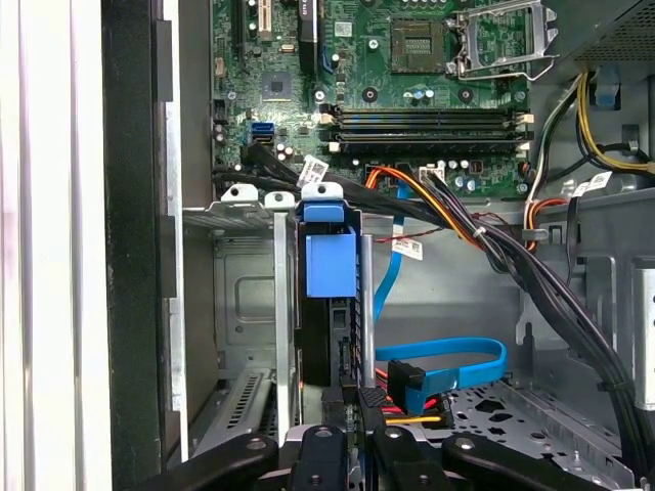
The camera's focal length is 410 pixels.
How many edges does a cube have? Twelve edges
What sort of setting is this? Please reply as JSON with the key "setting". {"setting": "inside an open metal computer case"}
The spot at column 25, row 197 and the spot at column 117, row 175: which of them is farther from the lens? the spot at column 25, row 197
Who's closer to the camera, the drive cage at column 247, row 298 or the spot at column 158, row 141? the spot at column 158, row 141
I'm wondering how far the spot at column 137, row 403 is from the drive cage at column 247, row 298. [mm] about 171 mm
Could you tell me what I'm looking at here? It's a view from a gripper into an open computer case, showing a green circuit board, bundled cables and metal bays.
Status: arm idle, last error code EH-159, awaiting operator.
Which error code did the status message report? The status message reported error code EH-159.
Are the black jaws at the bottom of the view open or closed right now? The gripper looks nearly closed, with its tips close together.
Say the depth of the spot at column 67, row 239. [mm] about 325 mm
